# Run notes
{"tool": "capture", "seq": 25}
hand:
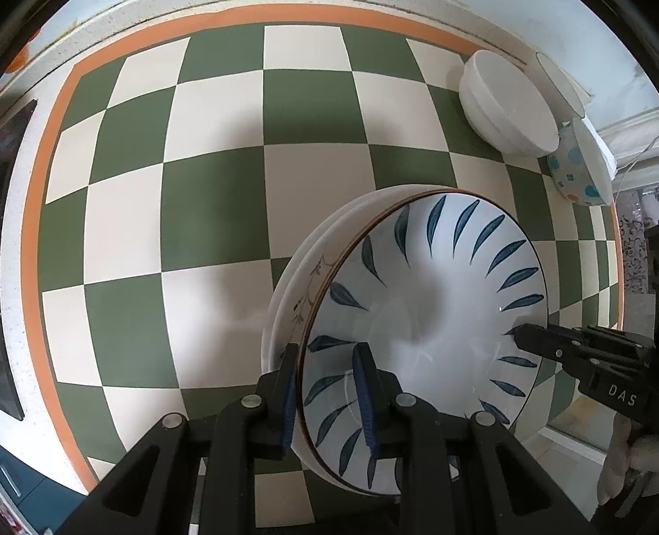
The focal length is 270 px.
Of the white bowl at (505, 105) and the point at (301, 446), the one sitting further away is the white bowl at (505, 105).
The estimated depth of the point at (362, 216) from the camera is 4.5 inches.
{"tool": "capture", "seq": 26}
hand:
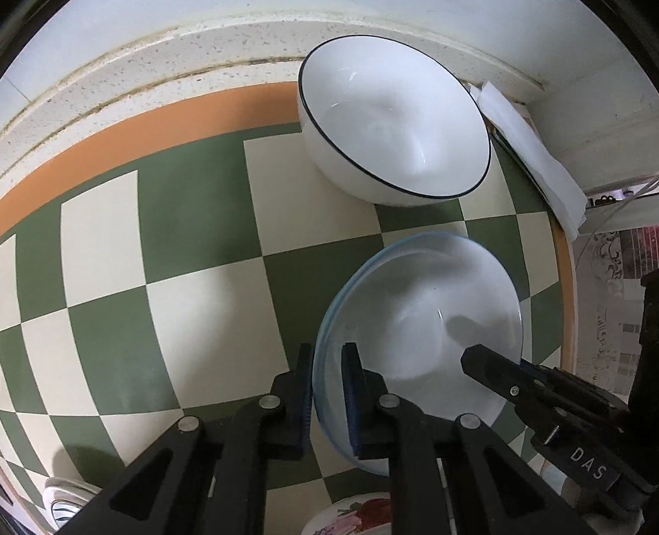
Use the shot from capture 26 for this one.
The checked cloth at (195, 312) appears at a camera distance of 5.5 inches.
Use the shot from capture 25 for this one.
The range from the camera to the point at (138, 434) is 5.4 inches.
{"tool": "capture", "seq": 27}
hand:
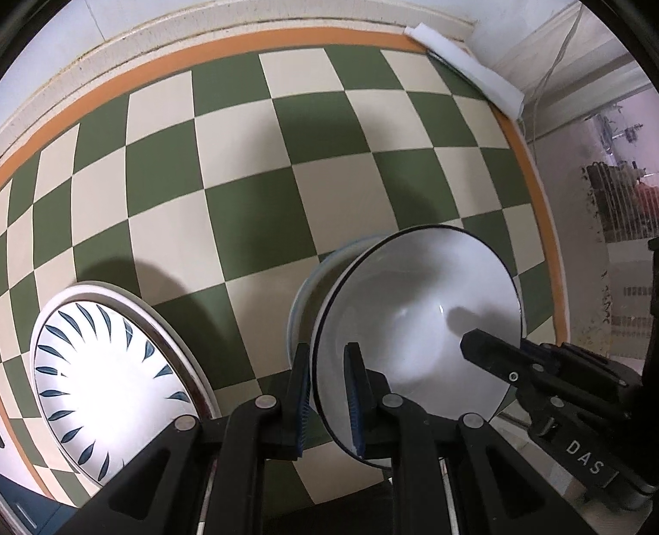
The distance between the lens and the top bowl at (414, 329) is 6.1 inches.
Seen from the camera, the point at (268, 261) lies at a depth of 8.0 inches.
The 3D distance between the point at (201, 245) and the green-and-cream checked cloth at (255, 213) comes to 2.0 inches.
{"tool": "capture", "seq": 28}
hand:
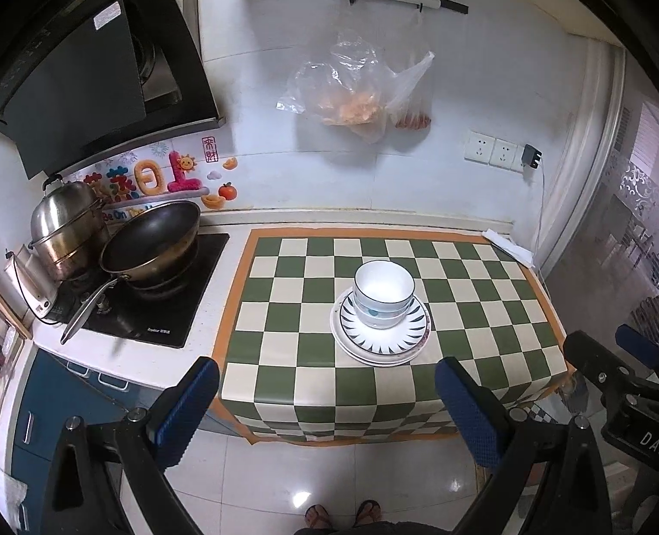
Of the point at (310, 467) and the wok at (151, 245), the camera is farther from the point at (310, 467).
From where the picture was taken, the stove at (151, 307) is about 22.7 inches away.
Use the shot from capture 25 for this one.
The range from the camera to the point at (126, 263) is 5.8 inches.
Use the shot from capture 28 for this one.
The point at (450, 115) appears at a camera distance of 22.8 inches.
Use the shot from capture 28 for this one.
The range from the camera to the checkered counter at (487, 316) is 22.5 inches.
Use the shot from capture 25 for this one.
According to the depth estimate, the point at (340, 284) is 4.9 inches from the camera.
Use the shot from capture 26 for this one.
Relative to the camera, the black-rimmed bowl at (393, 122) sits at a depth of 6.6 inches.
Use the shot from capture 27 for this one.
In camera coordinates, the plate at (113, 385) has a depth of 5.8 inches.
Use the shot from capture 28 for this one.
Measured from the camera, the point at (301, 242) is 30.1 inches away.
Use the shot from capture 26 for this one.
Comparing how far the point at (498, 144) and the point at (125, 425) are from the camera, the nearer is the point at (125, 425).
